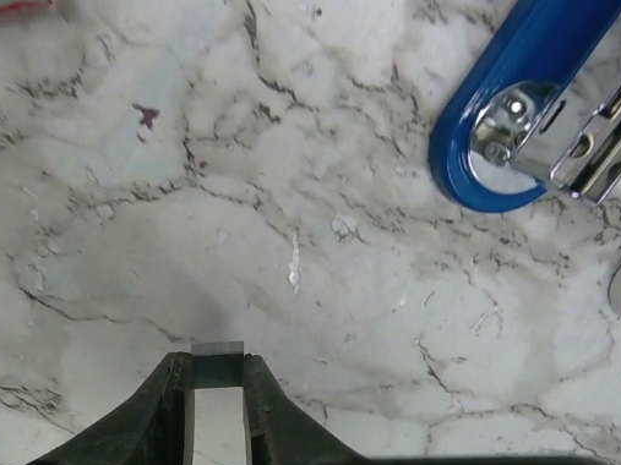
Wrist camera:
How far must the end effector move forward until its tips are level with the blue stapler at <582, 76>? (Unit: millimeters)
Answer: 29
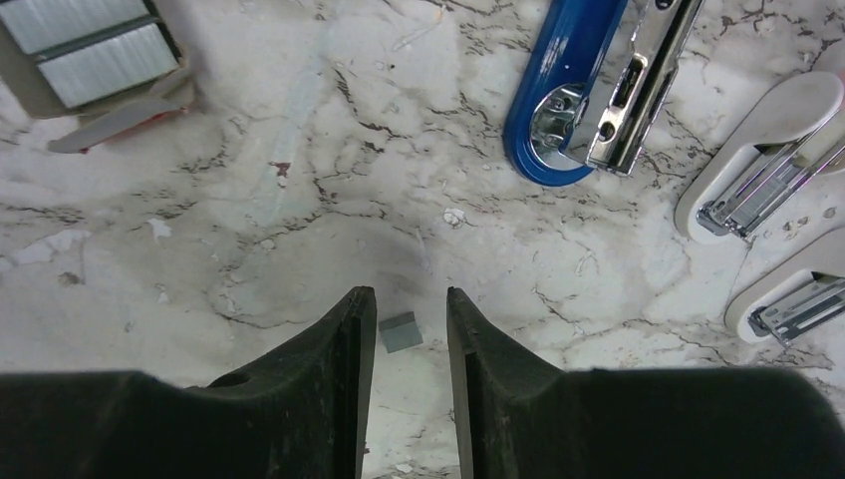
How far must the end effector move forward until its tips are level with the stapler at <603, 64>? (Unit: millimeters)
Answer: 34
